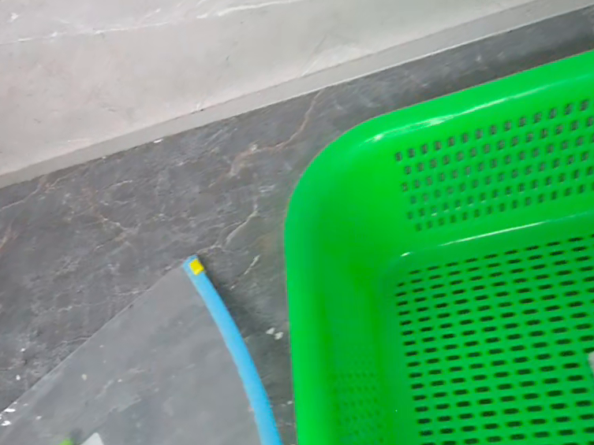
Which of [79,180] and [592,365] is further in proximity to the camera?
[79,180]

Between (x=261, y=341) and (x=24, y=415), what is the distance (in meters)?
0.212

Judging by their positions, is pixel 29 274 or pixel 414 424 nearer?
pixel 414 424

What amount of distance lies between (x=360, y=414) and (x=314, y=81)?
305 mm

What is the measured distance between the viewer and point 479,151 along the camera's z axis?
32.1cm

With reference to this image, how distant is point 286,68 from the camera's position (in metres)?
0.504

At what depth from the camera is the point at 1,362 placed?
0.437 metres

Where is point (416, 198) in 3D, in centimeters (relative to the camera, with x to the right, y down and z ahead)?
(6.9, -1.2, 34.2)

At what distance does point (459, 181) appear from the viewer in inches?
13.24

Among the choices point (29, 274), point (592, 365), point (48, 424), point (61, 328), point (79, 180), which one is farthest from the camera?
point (79, 180)

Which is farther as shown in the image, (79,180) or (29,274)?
(79,180)

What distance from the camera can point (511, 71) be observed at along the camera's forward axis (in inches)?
17.24

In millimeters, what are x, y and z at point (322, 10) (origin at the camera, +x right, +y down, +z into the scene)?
(16, -164, 464)

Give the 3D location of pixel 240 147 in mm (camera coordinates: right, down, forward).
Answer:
(-55, -61, 478)

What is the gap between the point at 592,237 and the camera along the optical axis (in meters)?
0.350

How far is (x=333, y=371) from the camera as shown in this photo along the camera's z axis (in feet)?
0.884

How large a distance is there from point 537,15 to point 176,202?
32.5cm

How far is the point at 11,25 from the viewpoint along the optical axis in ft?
1.470

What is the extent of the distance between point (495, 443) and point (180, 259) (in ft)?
0.856

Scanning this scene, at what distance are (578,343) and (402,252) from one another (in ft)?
0.361

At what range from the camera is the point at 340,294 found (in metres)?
0.310

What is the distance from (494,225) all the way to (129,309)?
0.920 ft

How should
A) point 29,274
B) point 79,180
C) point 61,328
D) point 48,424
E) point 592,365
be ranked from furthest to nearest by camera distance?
point 79,180
point 29,274
point 61,328
point 48,424
point 592,365
